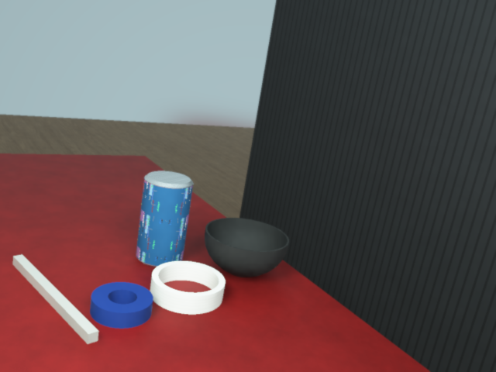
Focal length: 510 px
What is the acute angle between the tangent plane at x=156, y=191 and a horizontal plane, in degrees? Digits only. 90
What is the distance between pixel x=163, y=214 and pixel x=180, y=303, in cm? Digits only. 13.0
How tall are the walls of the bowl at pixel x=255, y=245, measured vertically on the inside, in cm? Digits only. 5.4
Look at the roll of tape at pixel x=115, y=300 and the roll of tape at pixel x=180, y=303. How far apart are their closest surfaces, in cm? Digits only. 1.1
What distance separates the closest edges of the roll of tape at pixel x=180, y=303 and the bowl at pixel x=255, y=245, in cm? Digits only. 1.5
